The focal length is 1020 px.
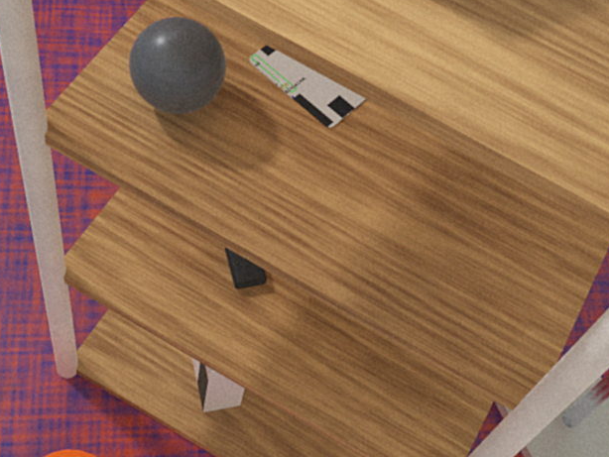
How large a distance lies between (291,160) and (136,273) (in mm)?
157

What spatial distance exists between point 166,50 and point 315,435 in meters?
0.35

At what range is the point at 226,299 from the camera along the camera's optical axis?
583mm

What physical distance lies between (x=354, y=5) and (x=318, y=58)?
0.082ft

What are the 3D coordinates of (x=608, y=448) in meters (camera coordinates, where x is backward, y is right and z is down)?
(-0.715, 0.214, 0.155)

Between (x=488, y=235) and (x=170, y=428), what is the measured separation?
31.8 centimetres

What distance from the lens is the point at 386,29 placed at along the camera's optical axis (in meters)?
0.33

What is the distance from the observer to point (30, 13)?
387 millimetres

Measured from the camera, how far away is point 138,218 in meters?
0.60

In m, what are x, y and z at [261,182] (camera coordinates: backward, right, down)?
(-0.458, -0.019, -0.020)

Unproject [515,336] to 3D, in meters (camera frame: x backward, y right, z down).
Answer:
(-0.438, 0.091, 0.047)

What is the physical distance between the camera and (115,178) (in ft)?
1.48

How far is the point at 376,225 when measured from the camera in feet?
1.50

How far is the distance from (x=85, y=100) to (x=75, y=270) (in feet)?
0.47

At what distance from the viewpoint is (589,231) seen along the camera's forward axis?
0.47 meters

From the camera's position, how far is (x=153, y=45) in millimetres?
437

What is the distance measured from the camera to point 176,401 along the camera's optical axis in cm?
69.5
